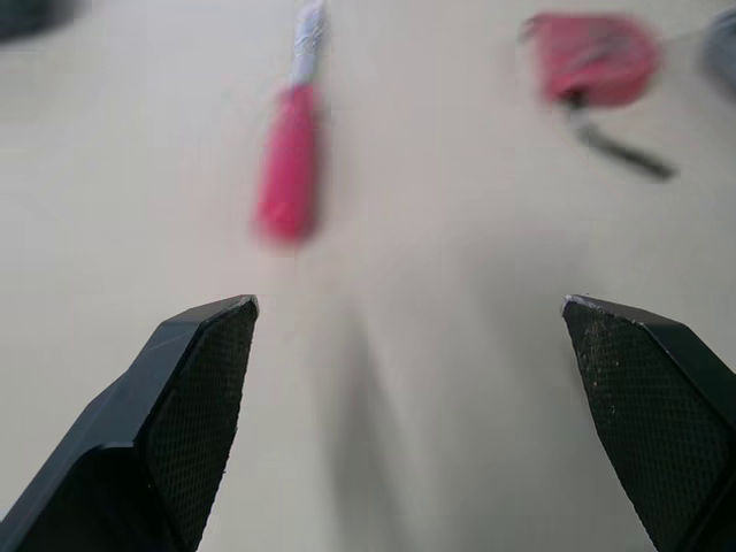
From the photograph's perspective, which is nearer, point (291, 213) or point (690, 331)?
point (690, 331)

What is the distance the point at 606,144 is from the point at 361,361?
158 millimetres

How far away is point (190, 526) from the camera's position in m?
0.07

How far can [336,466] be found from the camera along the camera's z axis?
5.51 inches

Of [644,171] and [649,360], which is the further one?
[644,171]

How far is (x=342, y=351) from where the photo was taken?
6.32 inches

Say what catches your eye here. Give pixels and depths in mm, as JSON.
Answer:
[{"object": "pink screwdriver", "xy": [286, 173], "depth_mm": 189}]

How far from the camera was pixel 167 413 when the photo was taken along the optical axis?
60 mm

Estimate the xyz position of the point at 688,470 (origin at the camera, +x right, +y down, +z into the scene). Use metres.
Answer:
(0.045, 0.027, 0.063)

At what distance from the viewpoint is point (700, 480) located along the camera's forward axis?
60 mm

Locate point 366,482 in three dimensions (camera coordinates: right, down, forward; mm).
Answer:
(-1, 63, 138)

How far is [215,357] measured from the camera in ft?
0.25

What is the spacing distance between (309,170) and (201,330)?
0.452 ft

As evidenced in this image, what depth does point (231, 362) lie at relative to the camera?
0.279 feet

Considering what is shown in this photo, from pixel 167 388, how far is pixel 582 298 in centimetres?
8.3

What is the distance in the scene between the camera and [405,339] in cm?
16.2

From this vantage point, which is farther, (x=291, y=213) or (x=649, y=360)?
(x=291, y=213)

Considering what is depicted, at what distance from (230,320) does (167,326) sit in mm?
14
